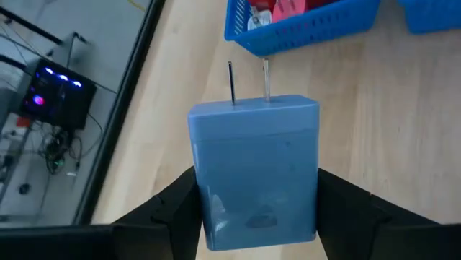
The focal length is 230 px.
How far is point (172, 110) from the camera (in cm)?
34.0
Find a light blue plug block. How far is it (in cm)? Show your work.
Position in the image: (253, 166)
Endpoints: (193, 160), (318, 147)
Size in pixels = √((318 - 193)² + (160 - 147)²) = 126 px
Actual size ≈ 4.2 cm
Distance = focal length · actual size / size in pixels = 230 · 4.2 / 126 = 7.7 cm
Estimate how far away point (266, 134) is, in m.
0.08
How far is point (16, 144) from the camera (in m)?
2.39
